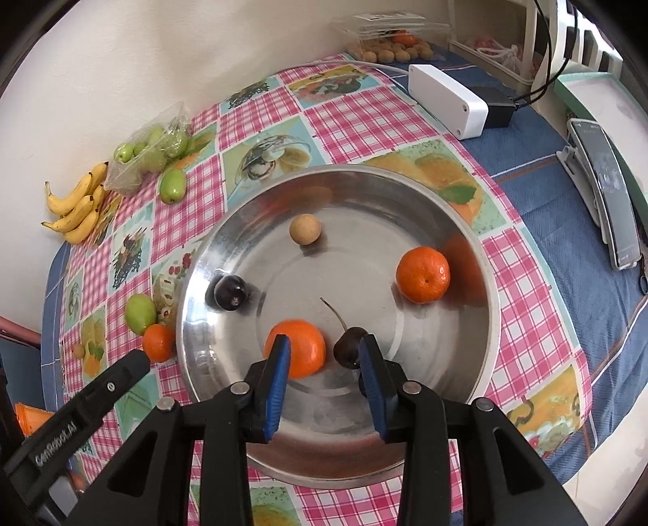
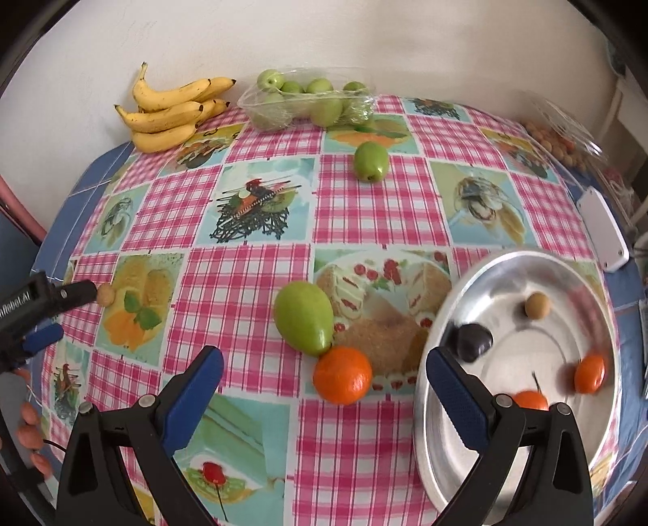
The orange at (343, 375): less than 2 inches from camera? No
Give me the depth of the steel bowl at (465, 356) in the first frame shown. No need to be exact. About 5 inches
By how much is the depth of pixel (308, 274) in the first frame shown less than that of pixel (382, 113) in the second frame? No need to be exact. 4 inches
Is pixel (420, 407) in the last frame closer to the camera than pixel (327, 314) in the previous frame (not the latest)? Yes
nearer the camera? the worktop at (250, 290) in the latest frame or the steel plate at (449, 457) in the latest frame The steel plate
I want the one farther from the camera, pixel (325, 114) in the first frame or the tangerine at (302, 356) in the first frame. Pixel (325, 114) in the first frame
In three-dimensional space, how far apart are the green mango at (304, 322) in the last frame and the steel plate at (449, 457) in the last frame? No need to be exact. About 6 inches
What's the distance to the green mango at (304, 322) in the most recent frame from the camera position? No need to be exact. About 6 inches
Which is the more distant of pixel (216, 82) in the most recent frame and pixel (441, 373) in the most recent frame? Pixel (216, 82) in the most recent frame
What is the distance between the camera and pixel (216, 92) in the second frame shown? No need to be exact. About 12 inches
